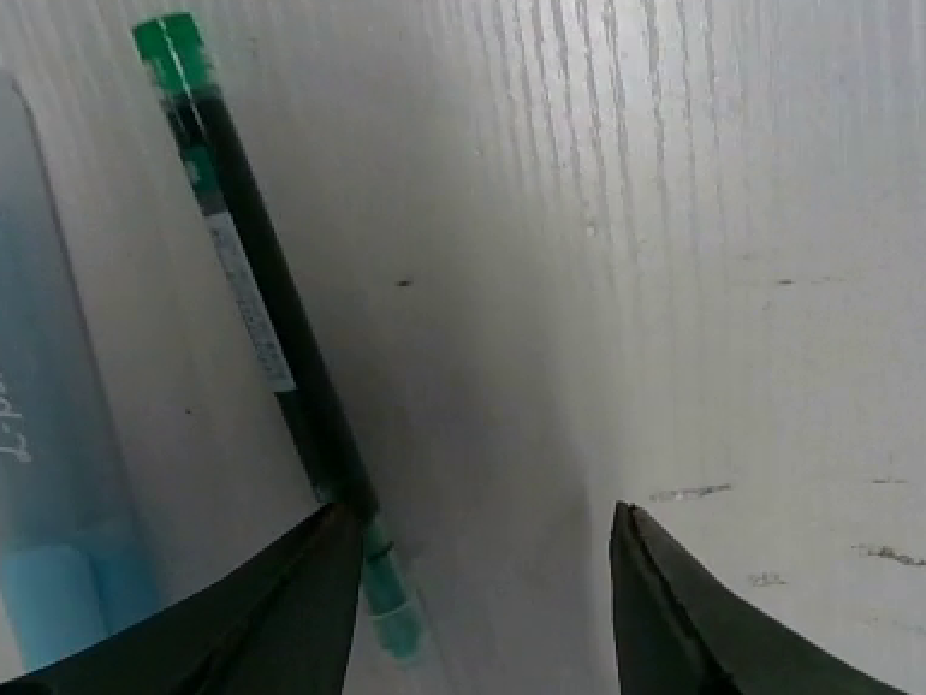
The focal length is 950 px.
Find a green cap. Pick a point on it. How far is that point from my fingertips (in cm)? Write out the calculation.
Where the fingertips would meet: at (482, 525), depth ≈ 14.9 cm
Green cap: at (171, 46), depth ≈ 14.2 cm
Ahead = object depth - fingertip depth = 14.2 - 14.9 = -0.7 cm
Right of the fingertips ≈ -4.7 cm
Down from the fingertips ≈ -7.3 cm
Distance = √(ahead² + right² + down²) = √((-0.7)² + (-4.7)² + (-7.3)²) = 8.7 cm
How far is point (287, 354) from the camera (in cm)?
15.7
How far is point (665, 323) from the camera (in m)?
0.166
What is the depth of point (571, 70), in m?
0.150
